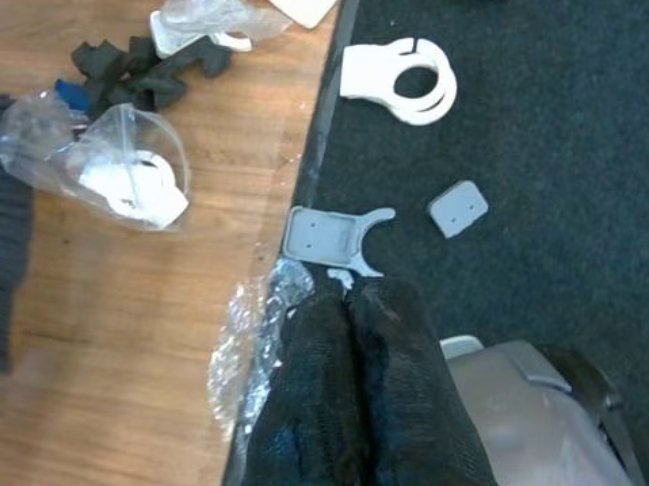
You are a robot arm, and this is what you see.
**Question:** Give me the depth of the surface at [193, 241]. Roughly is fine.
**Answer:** The surface at [193, 241] sits about 44cm away.

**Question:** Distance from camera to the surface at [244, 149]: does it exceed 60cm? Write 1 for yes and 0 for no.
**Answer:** 0

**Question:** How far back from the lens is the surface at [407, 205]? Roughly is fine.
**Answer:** Approximately 39cm.

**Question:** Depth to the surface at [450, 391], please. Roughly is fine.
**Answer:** 7cm from the camera.

